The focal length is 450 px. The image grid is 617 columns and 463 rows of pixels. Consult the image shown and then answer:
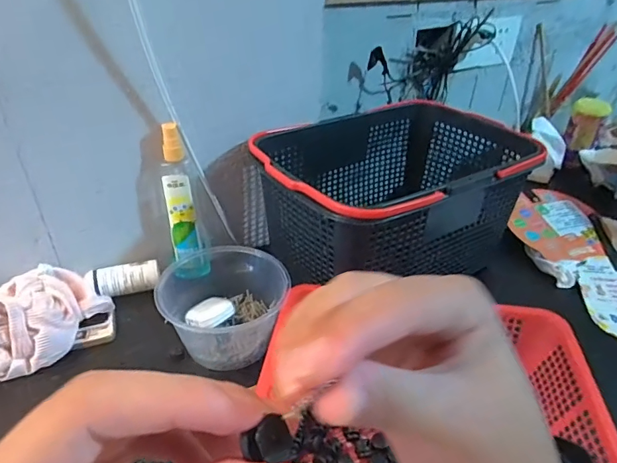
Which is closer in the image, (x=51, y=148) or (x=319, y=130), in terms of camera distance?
(x=51, y=148)

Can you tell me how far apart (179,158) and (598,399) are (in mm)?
504

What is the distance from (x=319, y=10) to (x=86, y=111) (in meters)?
0.303

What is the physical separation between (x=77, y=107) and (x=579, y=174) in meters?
0.969

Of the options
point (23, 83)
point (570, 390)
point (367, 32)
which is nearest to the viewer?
point (570, 390)

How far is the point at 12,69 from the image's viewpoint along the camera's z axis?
1.516 ft

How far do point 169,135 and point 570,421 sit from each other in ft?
1.693

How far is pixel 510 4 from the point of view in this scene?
855mm

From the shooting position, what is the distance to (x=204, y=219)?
2.095 feet

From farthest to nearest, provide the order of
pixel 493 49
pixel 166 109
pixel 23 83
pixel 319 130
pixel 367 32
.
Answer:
pixel 493 49
pixel 367 32
pixel 319 130
pixel 166 109
pixel 23 83

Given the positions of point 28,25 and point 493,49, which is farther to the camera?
point 493,49

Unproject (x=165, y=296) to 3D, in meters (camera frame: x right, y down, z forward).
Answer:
(-0.156, 0.071, 0.485)

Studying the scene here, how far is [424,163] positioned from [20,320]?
0.623 metres

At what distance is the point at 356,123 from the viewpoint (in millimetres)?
696

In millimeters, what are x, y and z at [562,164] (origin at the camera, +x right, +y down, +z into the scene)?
(562, -148, 1018)

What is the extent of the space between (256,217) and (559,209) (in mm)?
506

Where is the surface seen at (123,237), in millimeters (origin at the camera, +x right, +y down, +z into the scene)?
(-250, 9, 604)

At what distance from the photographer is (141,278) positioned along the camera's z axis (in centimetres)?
59.5

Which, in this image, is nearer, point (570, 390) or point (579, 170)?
point (570, 390)

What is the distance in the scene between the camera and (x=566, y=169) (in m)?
1.025

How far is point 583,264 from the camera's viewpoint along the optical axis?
69.0 cm

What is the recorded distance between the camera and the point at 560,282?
66.7 cm

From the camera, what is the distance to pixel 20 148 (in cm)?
49.9
